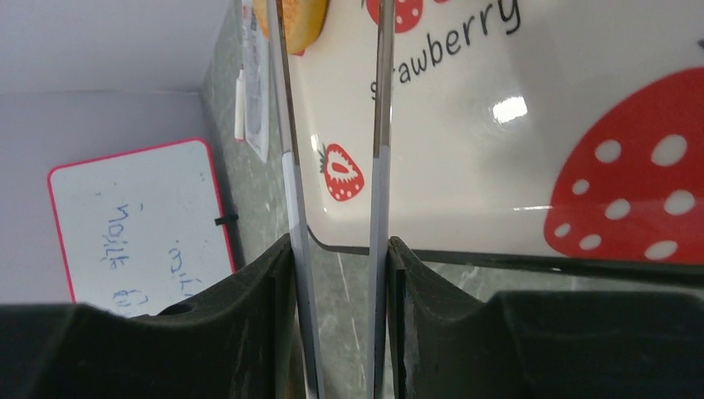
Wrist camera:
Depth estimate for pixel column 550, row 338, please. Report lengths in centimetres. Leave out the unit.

3.1

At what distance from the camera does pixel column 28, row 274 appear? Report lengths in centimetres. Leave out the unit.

61.3

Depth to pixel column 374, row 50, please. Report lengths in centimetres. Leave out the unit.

22.2

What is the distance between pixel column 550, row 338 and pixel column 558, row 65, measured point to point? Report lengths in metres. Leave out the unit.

0.130

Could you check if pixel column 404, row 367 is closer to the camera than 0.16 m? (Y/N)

Y

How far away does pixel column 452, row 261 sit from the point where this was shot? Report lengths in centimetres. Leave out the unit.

17.4

